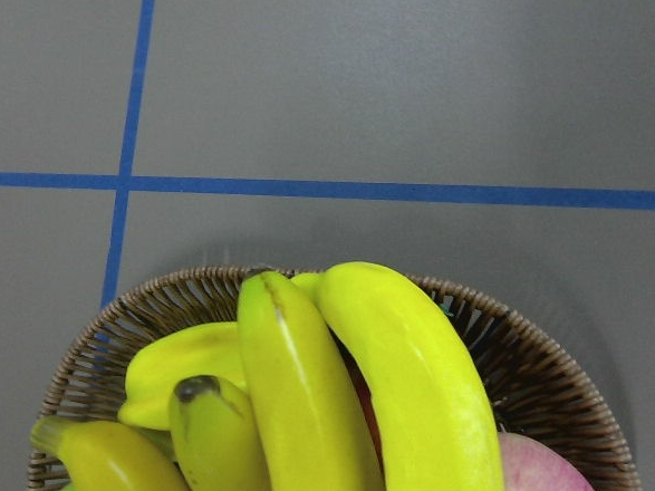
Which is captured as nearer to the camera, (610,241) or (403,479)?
(403,479)

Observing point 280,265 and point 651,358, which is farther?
point 280,265

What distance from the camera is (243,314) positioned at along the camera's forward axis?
216 mm

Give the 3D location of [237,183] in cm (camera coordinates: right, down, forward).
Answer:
(-5.7, -3.9, 32.6)

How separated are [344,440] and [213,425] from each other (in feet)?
0.159

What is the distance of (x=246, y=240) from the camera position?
12.65 inches

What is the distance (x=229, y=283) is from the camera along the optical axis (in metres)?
0.279

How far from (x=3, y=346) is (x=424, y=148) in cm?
31.5

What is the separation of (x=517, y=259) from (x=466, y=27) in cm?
13.8

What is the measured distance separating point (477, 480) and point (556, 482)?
2.12 inches

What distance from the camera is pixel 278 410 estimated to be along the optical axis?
0.196 m

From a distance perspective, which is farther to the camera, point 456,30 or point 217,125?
point 217,125

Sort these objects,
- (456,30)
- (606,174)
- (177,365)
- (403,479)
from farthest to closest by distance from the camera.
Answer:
(456,30), (606,174), (177,365), (403,479)

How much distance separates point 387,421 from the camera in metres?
0.182

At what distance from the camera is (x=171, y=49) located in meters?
0.346

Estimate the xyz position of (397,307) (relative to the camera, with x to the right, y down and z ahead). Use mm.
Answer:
(26, 23, 194)

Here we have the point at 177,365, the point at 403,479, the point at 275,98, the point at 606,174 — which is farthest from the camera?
the point at 275,98

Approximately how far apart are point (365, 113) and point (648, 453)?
236 millimetres

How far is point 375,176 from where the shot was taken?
1.000 feet

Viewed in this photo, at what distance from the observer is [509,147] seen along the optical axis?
28.7 centimetres

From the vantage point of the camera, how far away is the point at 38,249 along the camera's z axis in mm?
359

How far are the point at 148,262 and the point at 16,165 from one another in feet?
0.436

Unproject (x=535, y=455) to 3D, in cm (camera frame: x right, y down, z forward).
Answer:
(8.4, 8.5, 21.0)
